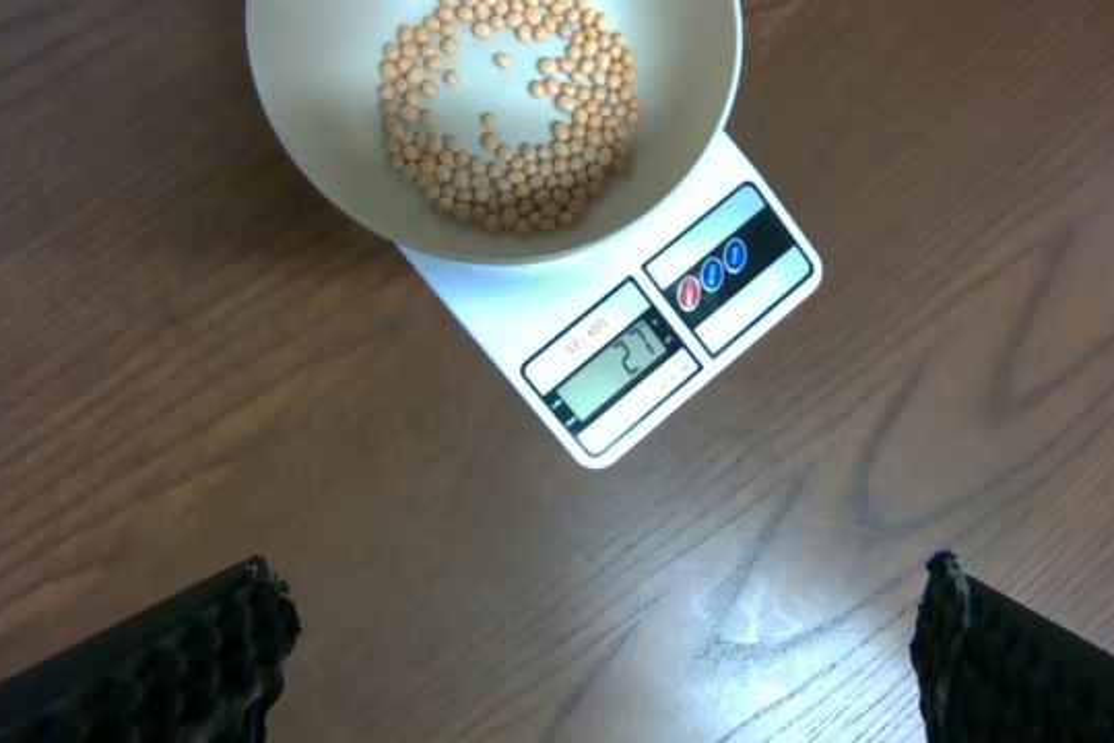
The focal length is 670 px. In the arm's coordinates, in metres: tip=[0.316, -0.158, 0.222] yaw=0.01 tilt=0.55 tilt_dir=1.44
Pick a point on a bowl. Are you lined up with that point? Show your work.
Bowl: at (359, 182)
Going straight down, the gripper lands at: (567, 481)
Error right in the picture: about -0.080 m
Error up in the picture: about 0.115 m
Picture right, in the arm's axes = (cos(yaw), sin(yaw)) = (cos(0.01), sin(0.01)) = (1.000, 0.010)
Picture up, in the arm's axes = (-sin(yaw), cos(yaw)) = (-0.010, 1.000)
Move = error right * picture right + error up * picture up = -0.080 * (1.000, 0.010) + 0.115 * (-0.010, 1.000) = (-0.081, 0.114) m
New position = tip + move = (0.316, -0.158) + (-0.081, 0.114) = (0.235, -0.044) m
Distance to move = sqrt((-0.081)^2 + 0.114^2) = 0.140 m
Lined up (within 0.02 m)? 0.140 >= 0.02, so no
